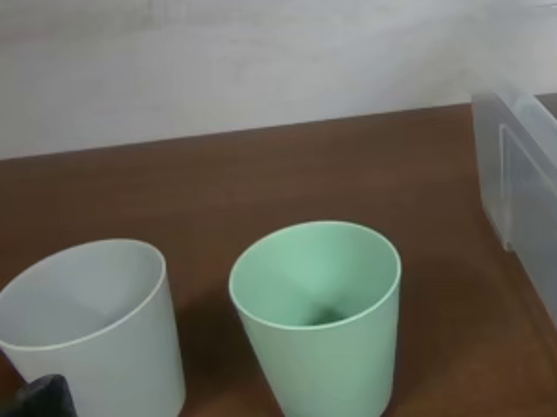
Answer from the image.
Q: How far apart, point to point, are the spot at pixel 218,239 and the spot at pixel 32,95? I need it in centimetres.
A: 29.2 centimetres
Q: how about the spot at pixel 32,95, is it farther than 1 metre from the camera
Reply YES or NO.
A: NO
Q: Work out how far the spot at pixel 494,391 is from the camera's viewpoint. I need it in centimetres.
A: 29.7 centimetres
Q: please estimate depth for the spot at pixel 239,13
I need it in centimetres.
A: 58.3 centimetres
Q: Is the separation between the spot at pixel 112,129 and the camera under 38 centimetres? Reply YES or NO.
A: NO
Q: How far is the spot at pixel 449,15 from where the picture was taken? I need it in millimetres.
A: 570 millimetres
